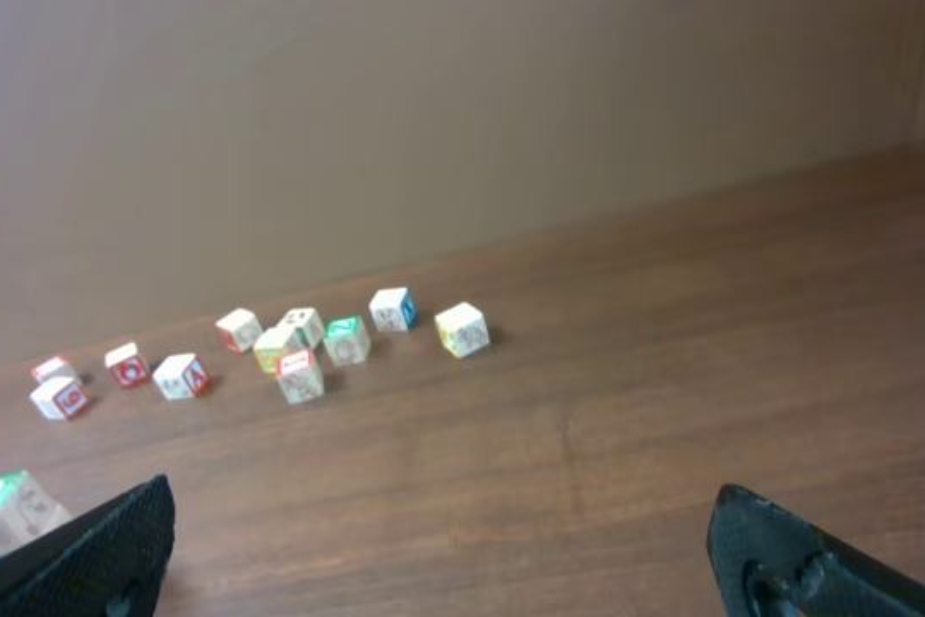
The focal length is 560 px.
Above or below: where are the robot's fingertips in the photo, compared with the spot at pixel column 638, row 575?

above

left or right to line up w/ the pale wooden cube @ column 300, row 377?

left

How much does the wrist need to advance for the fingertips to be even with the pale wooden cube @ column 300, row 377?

313 mm

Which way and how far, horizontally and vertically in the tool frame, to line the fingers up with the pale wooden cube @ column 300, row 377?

left by 116 mm, down by 168 mm

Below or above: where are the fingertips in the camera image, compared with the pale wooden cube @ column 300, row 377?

below

